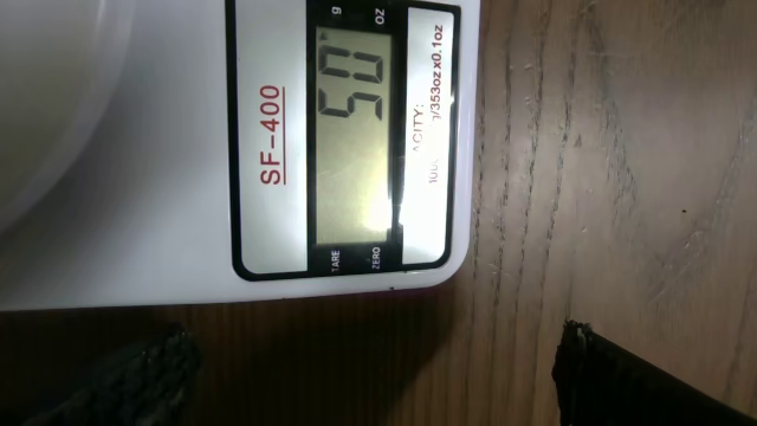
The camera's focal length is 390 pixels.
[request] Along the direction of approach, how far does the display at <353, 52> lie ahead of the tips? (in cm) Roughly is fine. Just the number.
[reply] 3
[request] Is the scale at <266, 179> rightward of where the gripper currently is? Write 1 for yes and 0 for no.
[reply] 0
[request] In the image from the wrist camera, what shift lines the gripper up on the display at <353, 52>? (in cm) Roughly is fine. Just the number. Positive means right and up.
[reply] [-1, +7]
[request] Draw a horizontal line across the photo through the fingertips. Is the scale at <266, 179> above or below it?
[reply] above
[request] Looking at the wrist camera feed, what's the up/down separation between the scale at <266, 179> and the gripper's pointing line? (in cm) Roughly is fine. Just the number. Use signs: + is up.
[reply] +4
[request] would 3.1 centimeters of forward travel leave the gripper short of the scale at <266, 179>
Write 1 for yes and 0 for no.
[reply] 0
